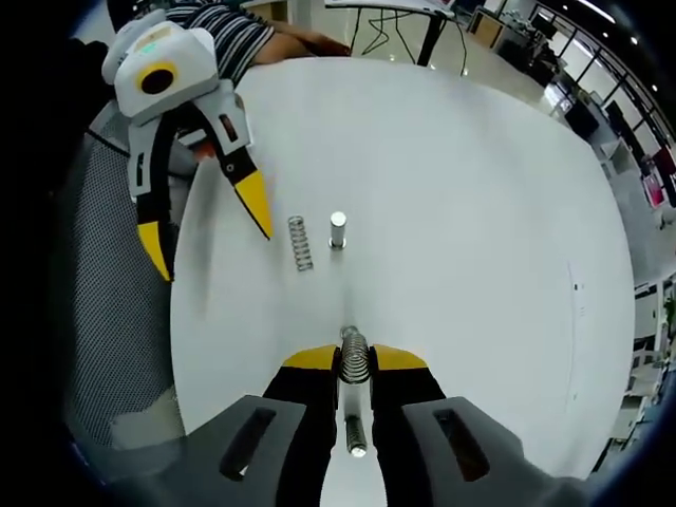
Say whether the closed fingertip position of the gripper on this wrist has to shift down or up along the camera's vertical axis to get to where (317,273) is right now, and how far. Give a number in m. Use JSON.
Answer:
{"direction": "up", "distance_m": 0.041}

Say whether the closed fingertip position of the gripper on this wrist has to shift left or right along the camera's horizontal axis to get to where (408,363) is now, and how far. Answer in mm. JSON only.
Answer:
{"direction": "right", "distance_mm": 22}

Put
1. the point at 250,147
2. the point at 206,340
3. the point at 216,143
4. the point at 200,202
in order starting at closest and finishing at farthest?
the point at 216,143
the point at 206,340
the point at 200,202
the point at 250,147

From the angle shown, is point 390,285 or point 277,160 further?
point 277,160

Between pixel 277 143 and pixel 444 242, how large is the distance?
0.779 ft

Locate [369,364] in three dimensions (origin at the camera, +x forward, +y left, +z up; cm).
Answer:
(10.6, -1.2, -6.0)

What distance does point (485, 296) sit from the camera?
21.2 cm

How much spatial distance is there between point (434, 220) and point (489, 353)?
0.543 feet

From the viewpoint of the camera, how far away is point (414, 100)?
30.1cm

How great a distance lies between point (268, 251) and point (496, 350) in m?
0.273

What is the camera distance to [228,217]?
0.224 m

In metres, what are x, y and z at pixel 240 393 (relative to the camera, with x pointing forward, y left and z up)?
(0.170, 0.105, -0.141)

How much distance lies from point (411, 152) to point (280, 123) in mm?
185

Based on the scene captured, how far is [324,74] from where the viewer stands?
0.313 m

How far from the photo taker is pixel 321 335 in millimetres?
194

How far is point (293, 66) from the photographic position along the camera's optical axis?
0.324m

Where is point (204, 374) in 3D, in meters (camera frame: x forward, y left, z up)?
(0.172, 0.148, -0.129)

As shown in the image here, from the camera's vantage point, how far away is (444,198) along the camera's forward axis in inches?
9.62

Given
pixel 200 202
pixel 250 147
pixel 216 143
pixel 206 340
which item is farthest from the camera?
pixel 250 147

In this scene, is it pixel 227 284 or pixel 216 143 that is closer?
pixel 216 143

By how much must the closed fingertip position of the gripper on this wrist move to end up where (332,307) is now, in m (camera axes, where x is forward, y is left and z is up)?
(0.077, 0.017, 0.009)

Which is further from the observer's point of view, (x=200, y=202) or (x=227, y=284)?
(x=200, y=202)

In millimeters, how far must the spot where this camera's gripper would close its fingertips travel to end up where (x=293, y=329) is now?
87

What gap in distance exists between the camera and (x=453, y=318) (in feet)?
0.668

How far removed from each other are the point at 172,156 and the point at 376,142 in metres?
0.266

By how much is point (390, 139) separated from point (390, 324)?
227 millimetres

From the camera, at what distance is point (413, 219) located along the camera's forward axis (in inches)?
9.19
